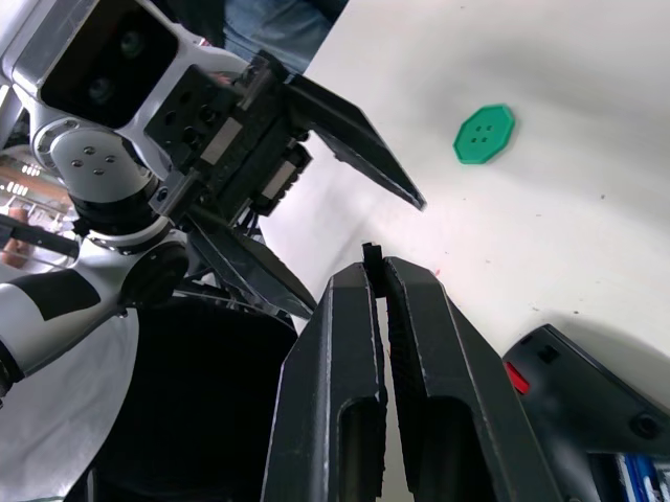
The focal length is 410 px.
How far away does pixel x=637, y=336 sit from the point where this was shot?
Options: 9.5 centimetres | 17.7 centimetres | 2.8 centimetres | 5.1 centimetres
Answer: 17.7 centimetres
Which is the closer of the two, pixel x=271, y=104 or the green toothed disc at x=482, y=135?
Options: the green toothed disc at x=482, y=135 | pixel x=271, y=104
Answer: pixel x=271, y=104
Depth estimate for pixel x=285, y=132, please.
Options: 28.5 centimetres | 6.0 centimetres | 10.1 centimetres | 17.0 centimetres
Answer: 17.0 centimetres
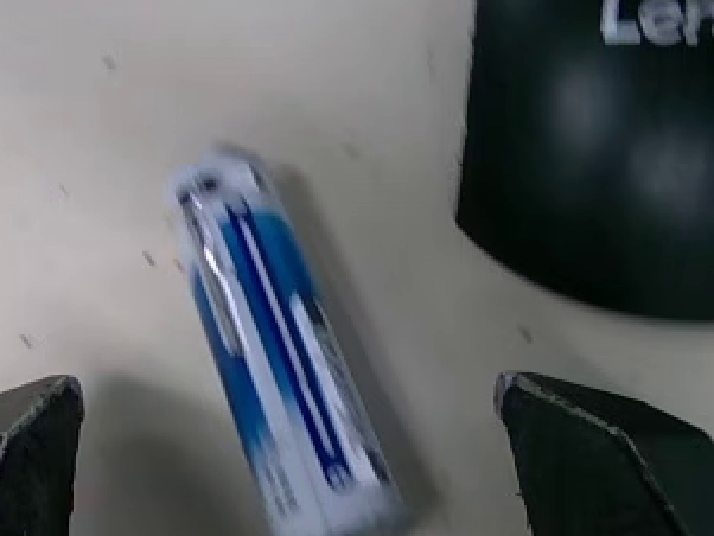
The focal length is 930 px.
How far away does the battery at x=288, y=392 sit from the point where this was shot?
Options: 19.8 centimetres | 28.8 centimetres | 13.7 centimetres | 9.4 centimetres
Answer: 9.4 centimetres
Which is the closer of the two, pixel x=494, y=15 or pixel x=677, y=489?
Options: pixel x=677, y=489 | pixel x=494, y=15
Answer: pixel x=677, y=489
Depth estimate for pixel x=335, y=84, please.
Options: 13.3 centimetres | 7.8 centimetres | 4.5 centimetres | 22.9 centimetres
Answer: 13.3 centimetres
